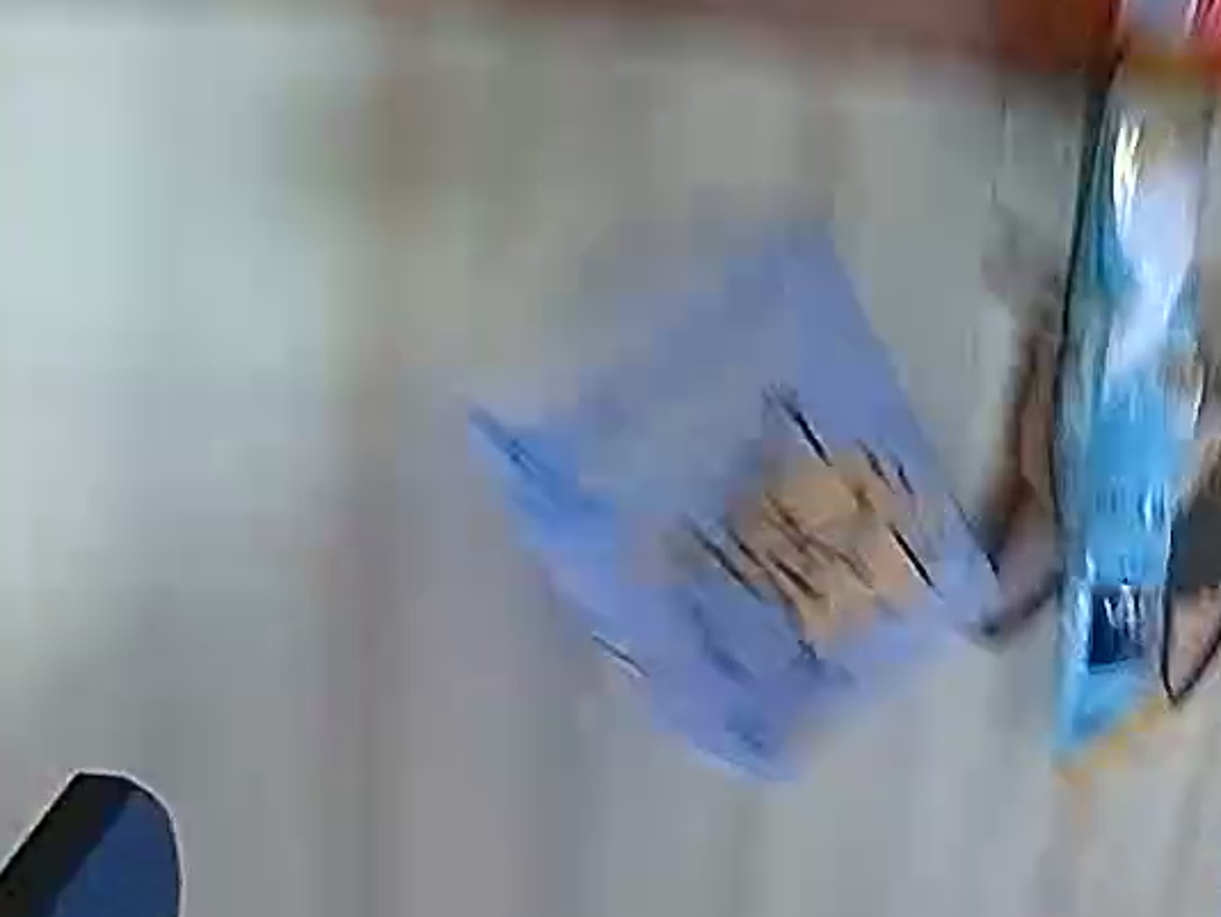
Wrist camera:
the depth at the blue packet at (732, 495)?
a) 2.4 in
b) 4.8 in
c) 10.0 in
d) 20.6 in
c
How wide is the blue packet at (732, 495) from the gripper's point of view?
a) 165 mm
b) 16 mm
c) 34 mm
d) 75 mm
d
